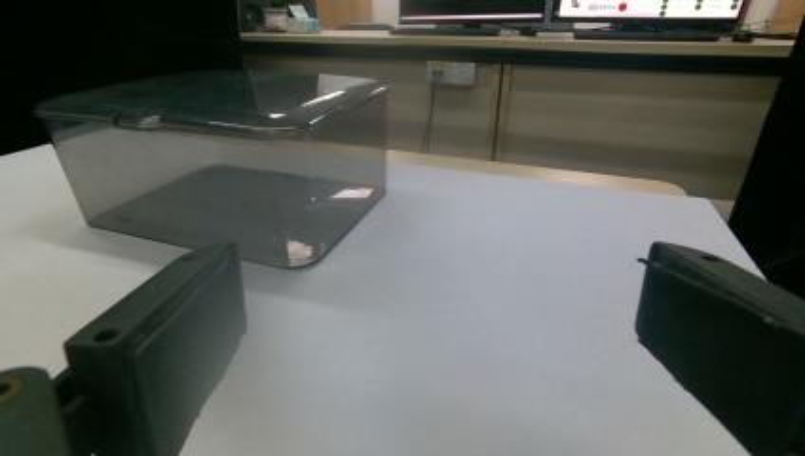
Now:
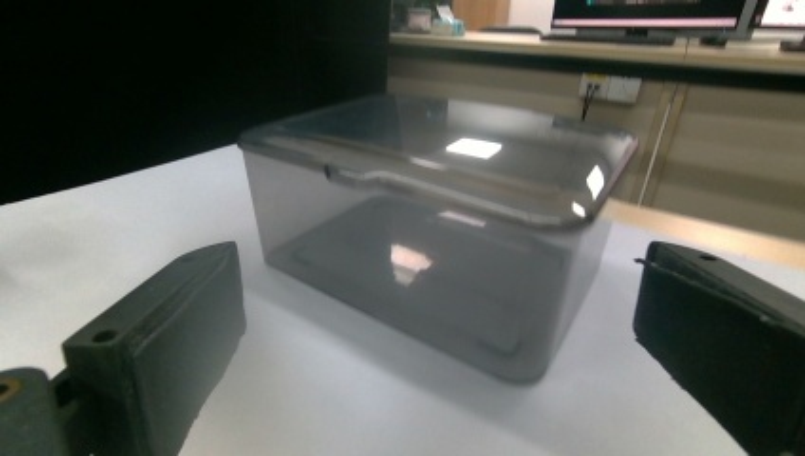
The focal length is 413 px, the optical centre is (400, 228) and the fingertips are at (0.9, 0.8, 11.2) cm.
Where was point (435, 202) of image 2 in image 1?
[203, 135]
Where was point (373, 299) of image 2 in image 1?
[184, 235]
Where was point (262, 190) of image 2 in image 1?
[70, 158]
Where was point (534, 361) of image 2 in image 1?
[307, 253]
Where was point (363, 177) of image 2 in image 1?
[147, 123]
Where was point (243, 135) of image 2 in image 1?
[40, 104]
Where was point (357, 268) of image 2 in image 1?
[170, 216]
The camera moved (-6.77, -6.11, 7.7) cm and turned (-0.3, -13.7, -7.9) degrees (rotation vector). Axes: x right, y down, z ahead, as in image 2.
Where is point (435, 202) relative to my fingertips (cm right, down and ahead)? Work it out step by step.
Same point in image 1: (203, 135)
Lens distortion: small
Corrected for the turn = (203, 135) rotated by (0.3, 13.7, 7.9) degrees = (327, 122)
Shift in x = 327 − 435 = -108 px
Pixels from centre = 327 − 400 = -73 px
Depth = (focal length × move right − pixels from centre × move ahead) / shift = (413 × (-6.77) − (-73) × 7.7) / (-108) = (-2796.01 − (-562.1)) / (-108) = -2233.91 / (-108) = 20.7 cm
Right of the camera = (x − centre x) × depth / focal length = (435 − 400) × 20.7 / 413 = 1.8 cm
Down from the camera = (y − centre y) × depth / focal length = (202 − 228) × 20.7 / 413 = -1.3 cm
From the fingertips = (right, down, depth) − fingertips = (1.8, -1.3, 20.7) − (0.9, 0.8, 11.2) = (0.9, -2.1, 9.5) cm
Is that point where the fingertips would close? no
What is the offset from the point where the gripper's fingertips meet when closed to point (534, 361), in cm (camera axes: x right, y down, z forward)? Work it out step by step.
Same point in image 1: (307, 253)
Lens distortion: small
Corrected for the turn = (307, 253) rotated by (0.3, 13.7, 7.9) degrees = (405, 244)
Shift in x = 405 − 534 = -129 px
Pixels from centre = 405 − 400 = 5 px
Depth = (focal length × move right − pixels from centre × move ahead) / shift = (413 × (-6.77) − 5 × 7.7) / (-129) = (-2796.01 − 38.5) / (-129) = -2834.51 / (-129) = 22.0 cm
Right of the camera = (x − centre x) × depth / focal length = (534 − 400) × 22.0 / 413 = 7.1 cm
Down from the camera = (y − centre y) × depth / focal length = (361 − 228) × 22.0 / 413 = 7.1 cm
From the fingertips = (right, down, depth) − fingertips = (7.1, 7.1, 22.0) − (0.9, 0.8, 11.2) = (6.2, 6.3, 10.8) cm
Is that point where the fingertips would close? no
